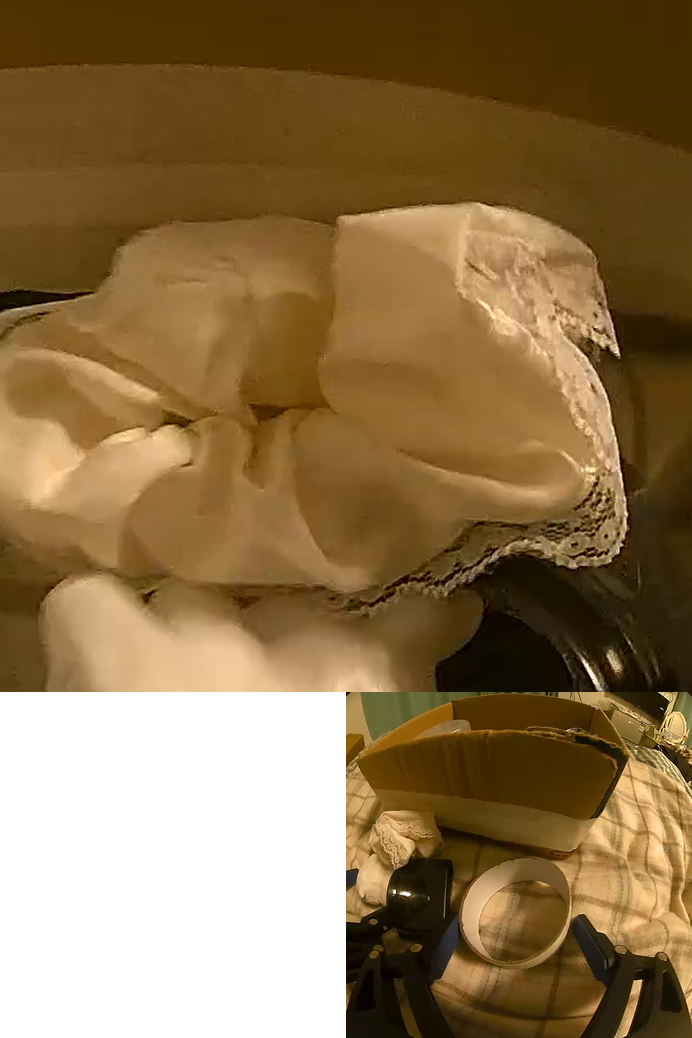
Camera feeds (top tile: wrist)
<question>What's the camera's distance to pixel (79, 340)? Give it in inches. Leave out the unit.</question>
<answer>4.1</answer>
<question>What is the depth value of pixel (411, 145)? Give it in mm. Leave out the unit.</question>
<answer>114</answer>
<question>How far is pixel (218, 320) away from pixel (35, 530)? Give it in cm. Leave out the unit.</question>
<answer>4.1</answer>
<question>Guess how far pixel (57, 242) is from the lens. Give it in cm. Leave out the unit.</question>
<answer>12.2</answer>
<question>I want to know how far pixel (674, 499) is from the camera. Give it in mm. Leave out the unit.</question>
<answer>148</answer>
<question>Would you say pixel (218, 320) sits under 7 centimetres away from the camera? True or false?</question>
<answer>False.</answer>
